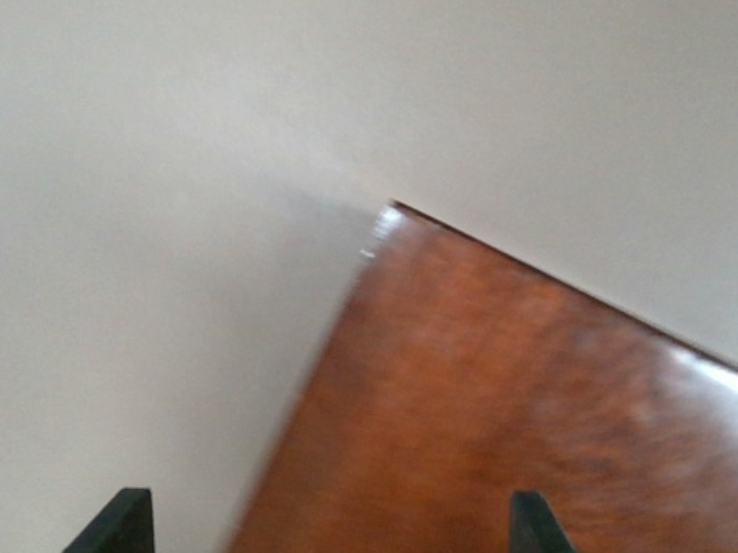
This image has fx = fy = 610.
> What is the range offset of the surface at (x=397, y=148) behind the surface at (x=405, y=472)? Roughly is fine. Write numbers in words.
twenty-one centimetres
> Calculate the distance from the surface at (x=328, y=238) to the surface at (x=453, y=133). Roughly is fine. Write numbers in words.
fourteen centimetres
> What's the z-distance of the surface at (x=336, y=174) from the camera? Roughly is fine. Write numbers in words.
fifty-three centimetres
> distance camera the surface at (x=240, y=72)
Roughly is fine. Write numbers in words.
fifty-five centimetres
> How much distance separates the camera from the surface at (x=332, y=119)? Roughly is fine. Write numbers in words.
fifty-three centimetres
